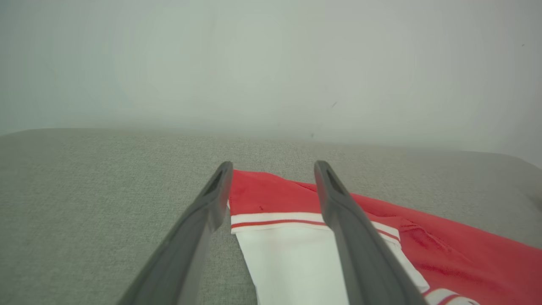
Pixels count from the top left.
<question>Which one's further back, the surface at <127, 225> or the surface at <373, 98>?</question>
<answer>The surface at <373, 98>.</answer>
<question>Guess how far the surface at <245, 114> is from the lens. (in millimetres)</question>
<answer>472mm.</answer>
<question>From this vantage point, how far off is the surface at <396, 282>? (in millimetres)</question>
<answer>53mm.</answer>
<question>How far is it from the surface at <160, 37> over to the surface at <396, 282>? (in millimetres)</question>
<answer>460mm.</answer>
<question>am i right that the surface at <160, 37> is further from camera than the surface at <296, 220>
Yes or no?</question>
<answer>Yes.</answer>
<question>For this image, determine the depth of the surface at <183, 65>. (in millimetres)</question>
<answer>393mm.</answer>
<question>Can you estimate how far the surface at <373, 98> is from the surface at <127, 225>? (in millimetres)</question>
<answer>502mm.</answer>
